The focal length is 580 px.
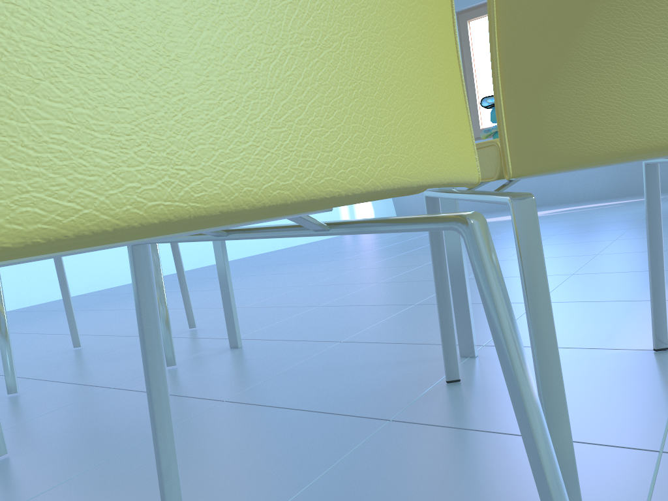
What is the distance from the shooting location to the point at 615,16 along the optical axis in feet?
1.72

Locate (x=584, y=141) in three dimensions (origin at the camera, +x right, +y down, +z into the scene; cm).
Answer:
(23, -10, 54)

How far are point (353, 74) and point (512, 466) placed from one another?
0.58 metres

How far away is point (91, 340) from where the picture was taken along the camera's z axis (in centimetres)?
188

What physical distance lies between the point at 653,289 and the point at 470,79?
5080 millimetres

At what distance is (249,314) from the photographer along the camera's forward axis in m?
1.93

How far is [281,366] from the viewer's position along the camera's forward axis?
1.24 metres

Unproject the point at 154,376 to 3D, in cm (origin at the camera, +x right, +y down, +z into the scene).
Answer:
(-19, 13, 62)

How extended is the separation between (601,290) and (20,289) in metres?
2.97

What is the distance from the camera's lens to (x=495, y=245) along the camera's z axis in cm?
286

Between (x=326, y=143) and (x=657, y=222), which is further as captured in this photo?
(x=657, y=222)

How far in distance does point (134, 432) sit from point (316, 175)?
0.89 metres

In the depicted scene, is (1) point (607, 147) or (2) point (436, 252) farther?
(2) point (436, 252)

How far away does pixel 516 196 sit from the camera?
55 cm

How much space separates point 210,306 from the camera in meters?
2.25

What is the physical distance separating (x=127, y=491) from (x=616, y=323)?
3.20 ft

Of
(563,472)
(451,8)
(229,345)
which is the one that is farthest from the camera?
(229,345)

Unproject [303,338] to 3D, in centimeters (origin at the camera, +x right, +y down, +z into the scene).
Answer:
(-8, 22, 147)

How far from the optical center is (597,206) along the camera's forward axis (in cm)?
443

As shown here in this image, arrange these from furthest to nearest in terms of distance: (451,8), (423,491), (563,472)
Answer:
(423,491) > (563,472) > (451,8)

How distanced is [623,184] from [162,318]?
15.5 feet

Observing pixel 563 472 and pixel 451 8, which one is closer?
pixel 451 8

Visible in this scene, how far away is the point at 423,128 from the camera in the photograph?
28 centimetres
